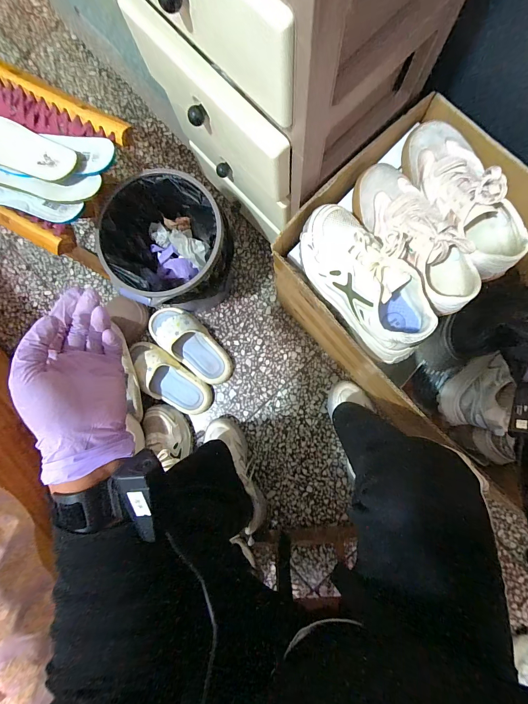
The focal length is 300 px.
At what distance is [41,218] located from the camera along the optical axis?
0.48m

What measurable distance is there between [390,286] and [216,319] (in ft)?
1.57

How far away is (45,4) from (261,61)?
1.23 meters

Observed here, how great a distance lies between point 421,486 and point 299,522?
1.011 ft

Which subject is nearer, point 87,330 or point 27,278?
point 87,330

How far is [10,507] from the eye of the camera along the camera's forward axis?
0.47m

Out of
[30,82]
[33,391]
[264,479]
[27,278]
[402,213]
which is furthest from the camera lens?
[27,278]

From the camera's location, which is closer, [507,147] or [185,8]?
[185,8]

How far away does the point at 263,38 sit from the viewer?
0.26m

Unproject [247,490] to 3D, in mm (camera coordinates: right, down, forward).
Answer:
(-35, 295, 642)

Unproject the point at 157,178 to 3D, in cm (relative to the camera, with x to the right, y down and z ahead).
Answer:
(-19.2, -31.2, 54.3)

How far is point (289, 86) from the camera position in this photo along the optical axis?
0.940 ft

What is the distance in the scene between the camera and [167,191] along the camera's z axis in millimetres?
608

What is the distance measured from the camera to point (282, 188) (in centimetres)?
43.1

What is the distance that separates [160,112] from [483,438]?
1.12 m

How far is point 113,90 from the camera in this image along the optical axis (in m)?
0.87

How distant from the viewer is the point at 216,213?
0.52 metres

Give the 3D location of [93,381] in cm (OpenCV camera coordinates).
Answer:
(-14.4, 2.5, 25.4)

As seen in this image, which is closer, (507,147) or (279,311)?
(507,147)

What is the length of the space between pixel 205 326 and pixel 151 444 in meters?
0.31

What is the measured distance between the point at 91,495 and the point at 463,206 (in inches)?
21.09

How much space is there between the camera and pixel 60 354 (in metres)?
0.27

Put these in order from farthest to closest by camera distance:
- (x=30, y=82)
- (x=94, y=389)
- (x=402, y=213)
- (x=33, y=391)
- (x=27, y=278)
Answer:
(x=27, y=278)
(x=30, y=82)
(x=402, y=213)
(x=94, y=389)
(x=33, y=391)
